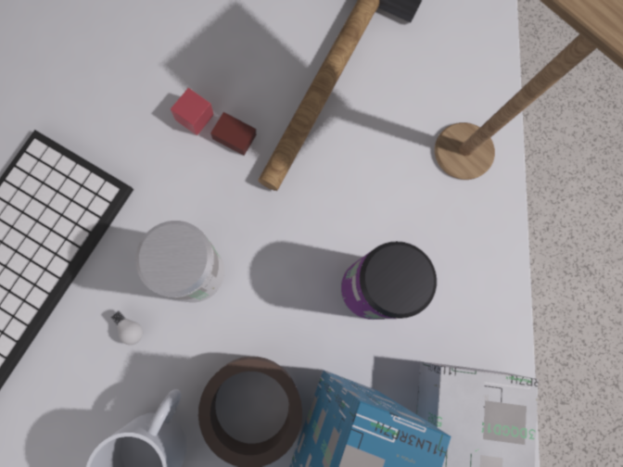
1. Is the block at (234,133) or the can at (179,262) the nearer one?
Options: the block | the can
the can
2. Is point (586,463) or point (38,195) the nearer one?
Options: point (586,463) | point (38,195)
point (38,195)
3. Is point (52,183) or point (597,94) the nearer one?
Options: point (52,183) | point (597,94)
point (52,183)
4. How far does the camera sit from point (46,461)?
Options: 1.018m | 0.492m
0.492m
5. What's the camera depth reading for the mug at (138,448)?
Options: 0.277m | 0.498m | 0.896m
0.498m
